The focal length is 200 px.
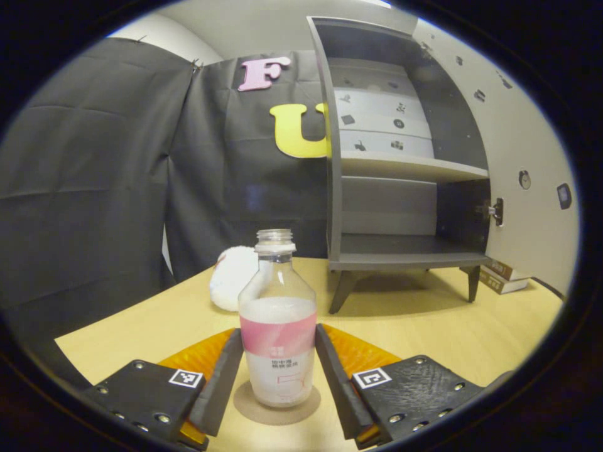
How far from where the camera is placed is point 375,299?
44.9cm

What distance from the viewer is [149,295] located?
2.290ft

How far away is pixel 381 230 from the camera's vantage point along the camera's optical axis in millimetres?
592

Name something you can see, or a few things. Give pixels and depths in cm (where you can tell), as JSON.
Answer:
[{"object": "desk", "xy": [418, 321], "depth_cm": 32.8}, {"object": "bottle", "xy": [278, 326], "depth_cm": 10.5}, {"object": "coaster", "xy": [279, 415]}]

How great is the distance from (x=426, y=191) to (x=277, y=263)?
2.070 feet

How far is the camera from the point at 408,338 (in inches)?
10.90

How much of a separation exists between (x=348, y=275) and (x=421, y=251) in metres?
0.183

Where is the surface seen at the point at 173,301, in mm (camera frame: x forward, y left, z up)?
(396, 319, -219)

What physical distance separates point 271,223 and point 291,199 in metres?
0.144

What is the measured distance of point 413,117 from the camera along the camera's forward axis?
55.5cm

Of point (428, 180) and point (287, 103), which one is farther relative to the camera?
point (287, 103)

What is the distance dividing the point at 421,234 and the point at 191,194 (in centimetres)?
99.2

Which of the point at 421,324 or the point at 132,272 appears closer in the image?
the point at 421,324

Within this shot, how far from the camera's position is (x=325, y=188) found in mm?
788

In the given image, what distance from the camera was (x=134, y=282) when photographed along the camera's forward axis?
0.626 metres

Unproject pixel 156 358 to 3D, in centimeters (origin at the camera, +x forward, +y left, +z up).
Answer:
(19.3, 22.9, -25.1)

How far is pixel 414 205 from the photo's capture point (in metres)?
0.571

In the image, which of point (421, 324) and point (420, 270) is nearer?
point (421, 324)
